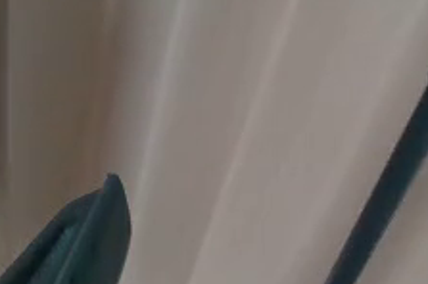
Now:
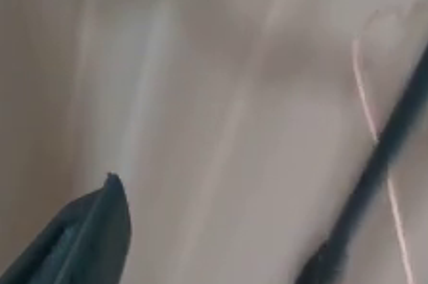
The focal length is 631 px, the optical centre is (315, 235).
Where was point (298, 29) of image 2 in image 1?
out of view
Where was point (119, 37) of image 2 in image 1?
out of view
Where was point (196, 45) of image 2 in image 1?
out of view
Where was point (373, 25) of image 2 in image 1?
out of view
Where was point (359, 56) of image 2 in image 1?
out of view
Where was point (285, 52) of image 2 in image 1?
out of view
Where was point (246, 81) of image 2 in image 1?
out of view
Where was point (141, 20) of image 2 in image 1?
out of view
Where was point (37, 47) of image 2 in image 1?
out of view
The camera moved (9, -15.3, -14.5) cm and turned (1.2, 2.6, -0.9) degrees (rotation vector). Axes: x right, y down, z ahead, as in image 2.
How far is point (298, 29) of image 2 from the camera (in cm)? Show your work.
In image 1: out of view, so can't triangulate
Depth ≈ 61.9 cm
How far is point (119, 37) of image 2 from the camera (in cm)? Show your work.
In image 1: out of view, so can't triangulate
Depth ≈ 62.2 cm
